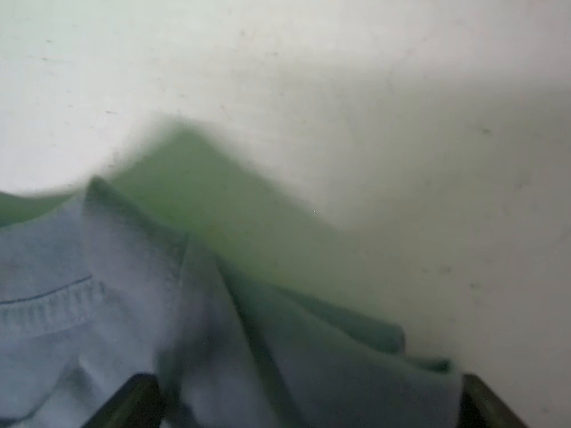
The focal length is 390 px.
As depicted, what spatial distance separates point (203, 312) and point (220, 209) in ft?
0.09

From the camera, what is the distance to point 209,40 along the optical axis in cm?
10.0

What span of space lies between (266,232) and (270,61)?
1.68 inches

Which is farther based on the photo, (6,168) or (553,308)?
(6,168)

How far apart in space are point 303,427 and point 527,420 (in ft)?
0.18

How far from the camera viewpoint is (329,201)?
0.10 metres

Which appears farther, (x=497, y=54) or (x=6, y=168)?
(x=6, y=168)

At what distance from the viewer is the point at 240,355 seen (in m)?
0.09

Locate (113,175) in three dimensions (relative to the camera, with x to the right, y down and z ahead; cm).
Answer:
(-5.2, -1.2, 11.9)

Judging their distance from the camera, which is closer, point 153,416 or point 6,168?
point 153,416

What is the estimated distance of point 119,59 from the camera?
110mm

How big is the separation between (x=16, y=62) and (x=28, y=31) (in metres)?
0.01

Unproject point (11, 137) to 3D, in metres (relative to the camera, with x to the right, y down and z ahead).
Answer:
(-0.091, -0.024, 0.128)

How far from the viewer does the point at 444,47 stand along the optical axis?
84 millimetres

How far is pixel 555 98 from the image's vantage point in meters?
0.08

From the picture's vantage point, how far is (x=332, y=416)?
0.302 feet

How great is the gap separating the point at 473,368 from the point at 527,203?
0.04 metres

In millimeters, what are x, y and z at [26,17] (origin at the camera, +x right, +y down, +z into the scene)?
(-80, -57, 117)

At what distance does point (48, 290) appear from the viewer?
11.8 cm

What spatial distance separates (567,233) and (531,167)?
1.6cm

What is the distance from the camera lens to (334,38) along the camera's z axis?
91 millimetres
